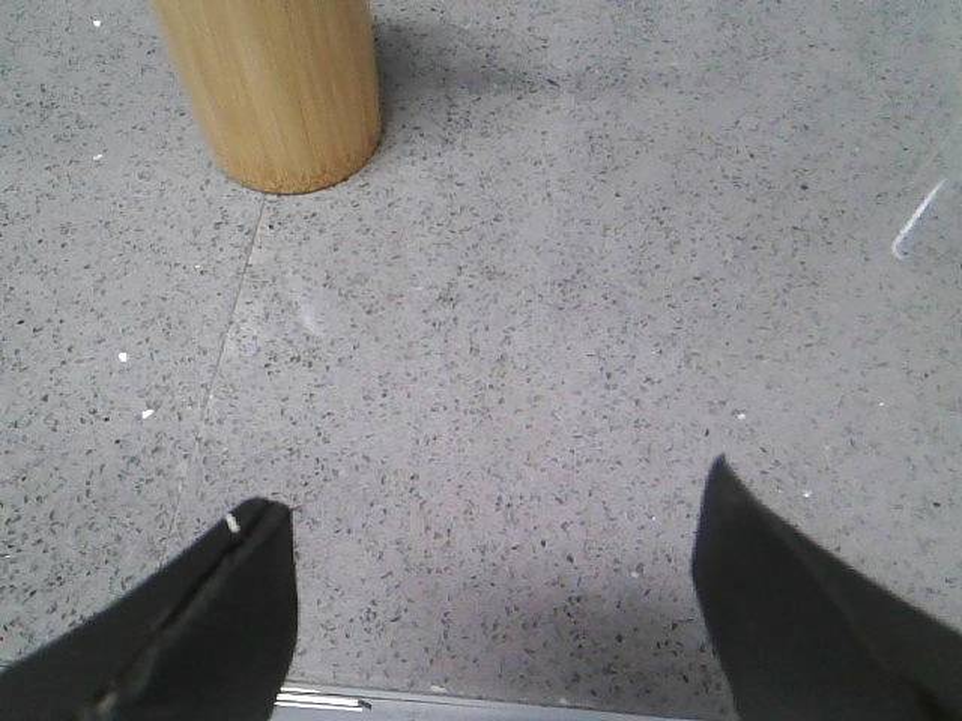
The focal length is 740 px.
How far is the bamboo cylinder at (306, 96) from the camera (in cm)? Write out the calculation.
Real span ~ 7.7 cm
Edges: (188, 96), (379, 96)
Span in the image = 379 - 188 = 191 px
Depth = focal length * real span / span in the image = 740 * 7.7 / 191 = 29.8 cm
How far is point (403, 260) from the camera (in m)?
0.312
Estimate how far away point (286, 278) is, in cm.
30.7
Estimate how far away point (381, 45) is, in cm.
37.7
